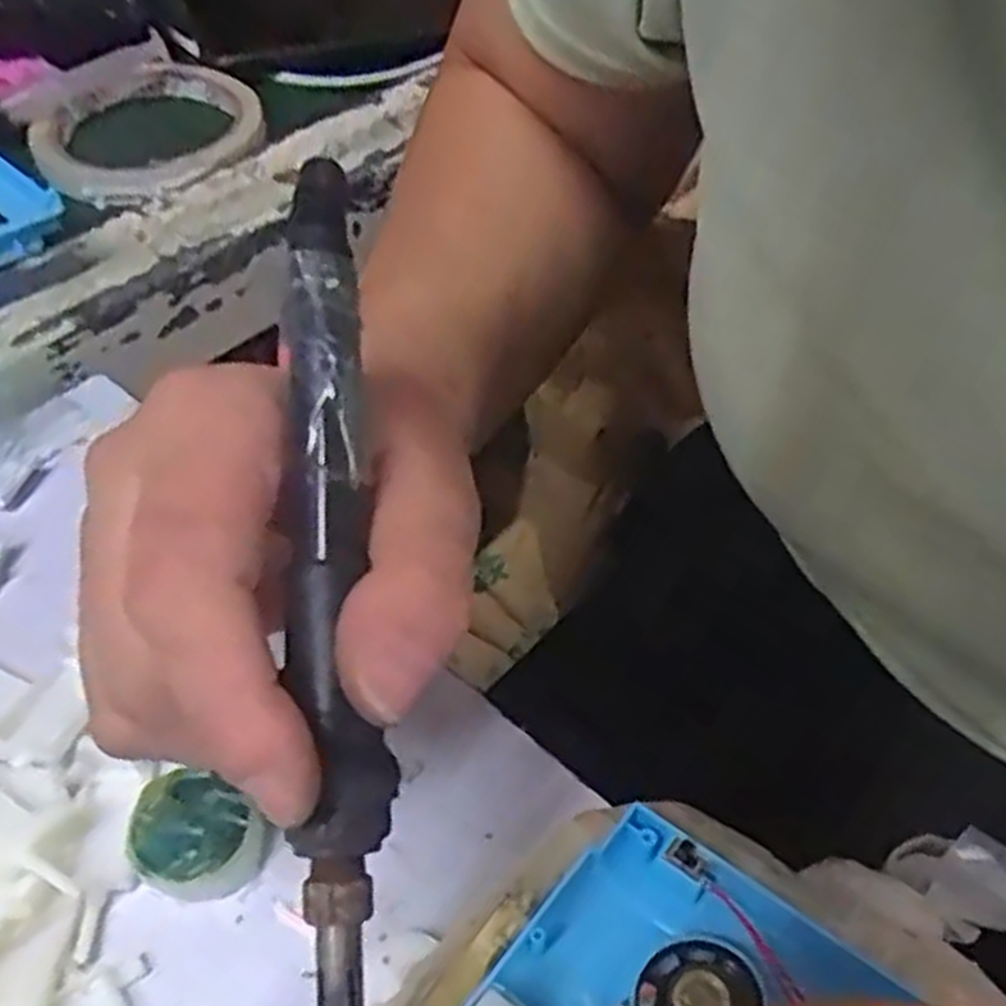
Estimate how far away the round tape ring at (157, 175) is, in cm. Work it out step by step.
Edge pixels: (46, 181), (249, 87)
Actual span ≈ 9.8 cm
Span in the image = sqrt((249 - 46)^2 + (181 - 87)^2) = 224 px
Focal length ≈ 1020 px
Distance from the camera = focal length * actual span / span in the image = 1020 * 9.8 / 224 = 44.6 cm
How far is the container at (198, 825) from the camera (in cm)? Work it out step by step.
Edge pixels: (126, 834), (269, 834)
Actual span ≈ 3.8 cm
Span in the image = 269 - 126 = 143 px
Distance from the camera = focal length * actual span / span in the image = 1020 * 3.8 / 143 = 27.1 cm
